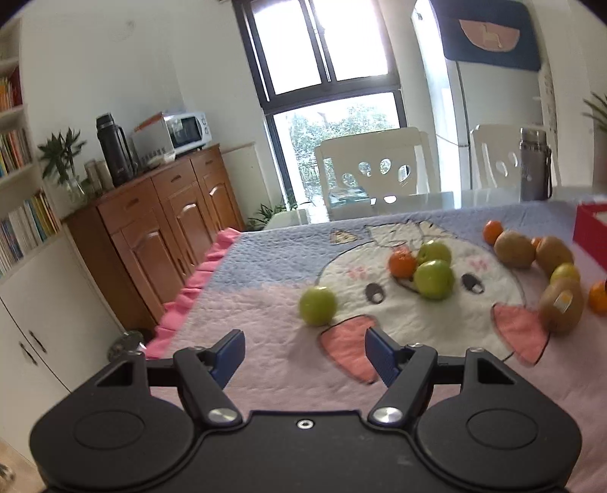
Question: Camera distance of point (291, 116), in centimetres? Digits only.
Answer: 191.9

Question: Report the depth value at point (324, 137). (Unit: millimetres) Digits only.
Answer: 1970

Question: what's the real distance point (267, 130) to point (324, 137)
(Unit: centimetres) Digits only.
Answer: 43.0

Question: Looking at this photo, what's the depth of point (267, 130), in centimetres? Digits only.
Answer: 194.1

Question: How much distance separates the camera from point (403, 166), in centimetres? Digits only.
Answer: 80.9

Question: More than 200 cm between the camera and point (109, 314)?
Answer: No

